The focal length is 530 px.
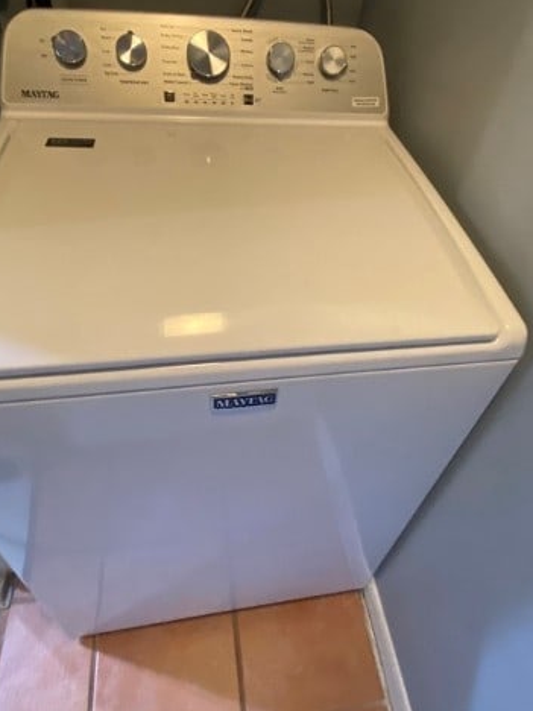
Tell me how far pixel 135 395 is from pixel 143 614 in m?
0.85

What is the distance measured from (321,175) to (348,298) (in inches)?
12.7

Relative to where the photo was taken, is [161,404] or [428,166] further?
[428,166]

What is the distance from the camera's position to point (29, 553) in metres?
0.89

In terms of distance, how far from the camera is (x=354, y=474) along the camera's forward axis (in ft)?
2.69

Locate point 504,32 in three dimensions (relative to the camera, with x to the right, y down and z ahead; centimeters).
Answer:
(35, -48, 73)

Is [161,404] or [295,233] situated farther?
[295,233]

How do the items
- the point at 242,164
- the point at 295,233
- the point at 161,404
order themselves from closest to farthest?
the point at 161,404 → the point at 295,233 → the point at 242,164

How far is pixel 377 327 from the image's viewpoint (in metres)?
0.62

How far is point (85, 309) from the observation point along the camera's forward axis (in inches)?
23.7

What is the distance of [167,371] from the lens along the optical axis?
57cm

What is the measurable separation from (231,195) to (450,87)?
453mm

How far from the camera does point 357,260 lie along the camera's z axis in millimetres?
704

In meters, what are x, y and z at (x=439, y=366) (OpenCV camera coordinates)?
(0.21, 0.01, 0.64)

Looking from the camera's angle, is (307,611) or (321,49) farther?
(307,611)

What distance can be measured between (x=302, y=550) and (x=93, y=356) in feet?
2.26

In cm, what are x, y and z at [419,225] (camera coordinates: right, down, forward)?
(23, -20, 78)

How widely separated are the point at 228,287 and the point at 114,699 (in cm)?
105

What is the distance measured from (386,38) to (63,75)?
0.71 m

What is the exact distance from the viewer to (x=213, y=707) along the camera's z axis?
124 centimetres

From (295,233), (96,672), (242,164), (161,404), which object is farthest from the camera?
(96,672)

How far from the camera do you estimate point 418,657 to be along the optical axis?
1.15m

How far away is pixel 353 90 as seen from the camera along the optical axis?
40.5 inches
